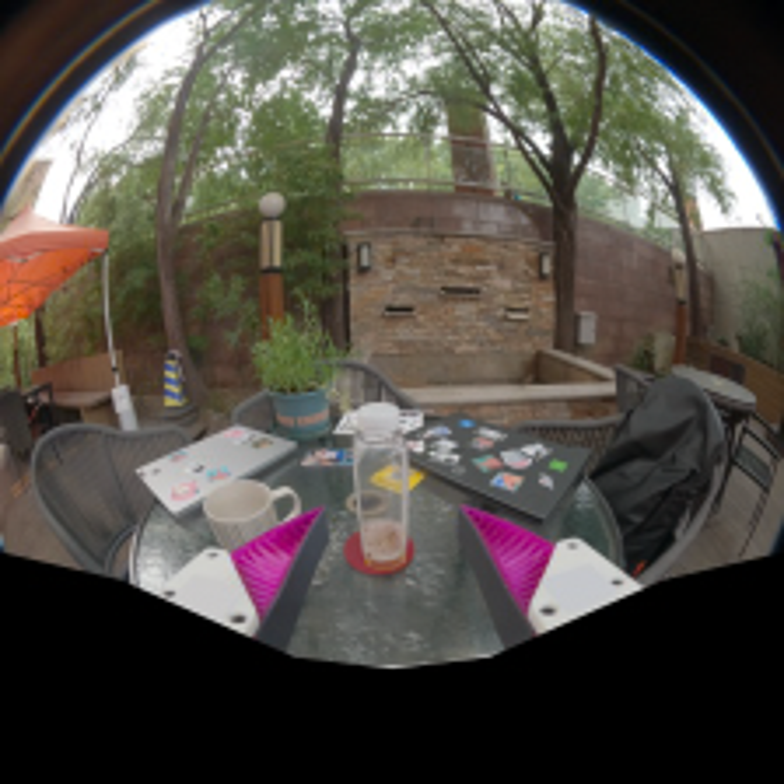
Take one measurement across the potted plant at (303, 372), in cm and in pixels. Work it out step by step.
Actual size: about 27.4 cm
Endpoints: (283, 318), (325, 429)
Size in the image = sqrt((325 - 283)^2 + (429 - 318)^2) = 119 px
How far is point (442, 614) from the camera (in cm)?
24.9
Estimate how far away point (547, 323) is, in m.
3.280
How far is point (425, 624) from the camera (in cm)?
23.7
